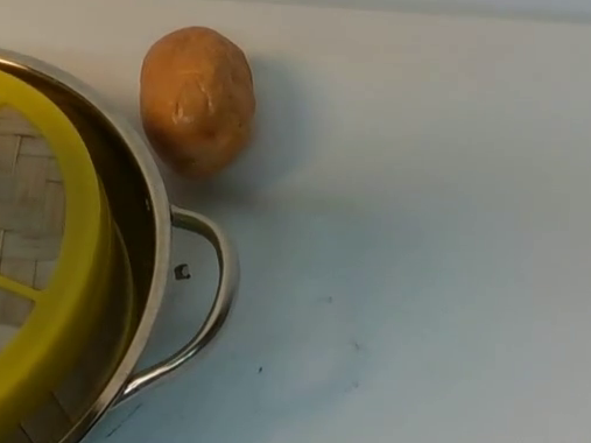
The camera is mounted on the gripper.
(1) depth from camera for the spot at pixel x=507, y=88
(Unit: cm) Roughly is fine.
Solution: Close to 61 cm.
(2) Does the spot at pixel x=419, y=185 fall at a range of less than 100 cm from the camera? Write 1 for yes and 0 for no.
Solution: 1
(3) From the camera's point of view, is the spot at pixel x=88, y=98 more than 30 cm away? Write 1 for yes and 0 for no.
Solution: 1
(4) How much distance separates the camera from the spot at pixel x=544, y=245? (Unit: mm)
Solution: Estimated at 548 mm.
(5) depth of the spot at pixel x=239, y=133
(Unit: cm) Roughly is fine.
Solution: Estimated at 56 cm.
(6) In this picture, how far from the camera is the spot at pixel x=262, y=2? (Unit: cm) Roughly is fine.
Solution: Estimated at 66 cm.
